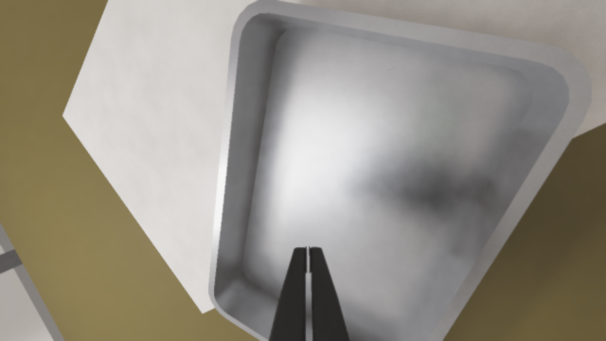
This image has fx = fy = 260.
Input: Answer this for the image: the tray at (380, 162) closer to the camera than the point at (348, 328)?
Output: yes
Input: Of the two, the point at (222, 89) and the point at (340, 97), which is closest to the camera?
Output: the point at (340, 97)
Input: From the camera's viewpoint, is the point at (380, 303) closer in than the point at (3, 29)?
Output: yes
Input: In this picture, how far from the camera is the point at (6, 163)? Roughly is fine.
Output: 41 cm
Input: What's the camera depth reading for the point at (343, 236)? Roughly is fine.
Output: 19 cm
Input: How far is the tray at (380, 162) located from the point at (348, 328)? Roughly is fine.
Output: 14 cm
